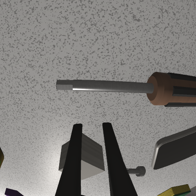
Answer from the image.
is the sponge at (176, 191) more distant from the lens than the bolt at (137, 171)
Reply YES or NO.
YES
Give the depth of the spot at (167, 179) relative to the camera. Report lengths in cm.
Somewhere near 22.3 cm.
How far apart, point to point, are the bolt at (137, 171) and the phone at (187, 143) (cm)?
Around 7.5 cm.
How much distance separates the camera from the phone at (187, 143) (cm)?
The phone at (187, 143) sits about 13.5 cm away.
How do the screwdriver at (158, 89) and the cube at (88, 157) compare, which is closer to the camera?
The screwdriver.
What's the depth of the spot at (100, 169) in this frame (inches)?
It's roughly 4.1 in from the lens.
